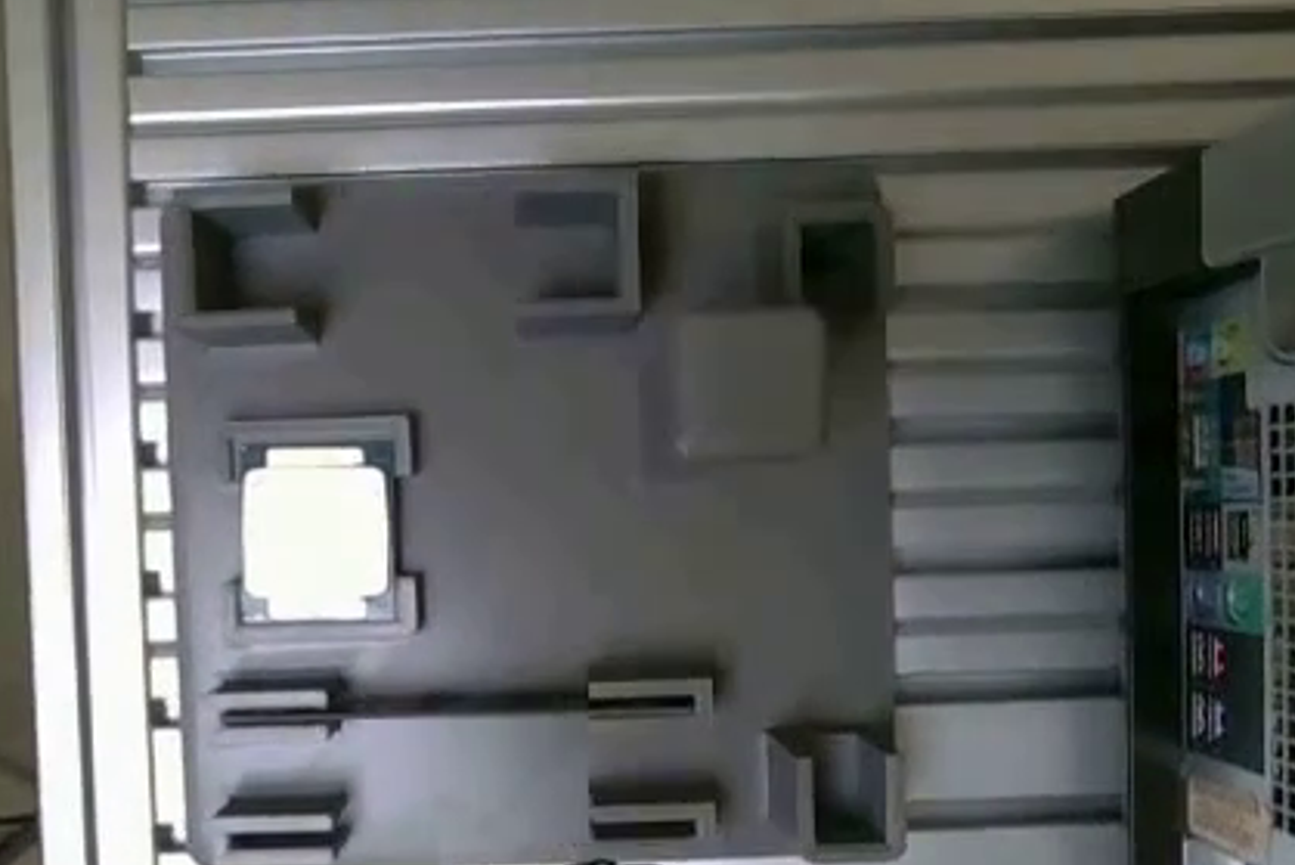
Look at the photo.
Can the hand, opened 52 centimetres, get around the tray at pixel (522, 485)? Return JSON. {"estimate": true}
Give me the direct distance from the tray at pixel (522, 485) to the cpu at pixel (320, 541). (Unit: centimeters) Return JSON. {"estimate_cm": 6.2}
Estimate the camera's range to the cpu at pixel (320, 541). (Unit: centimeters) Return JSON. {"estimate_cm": 35.2}
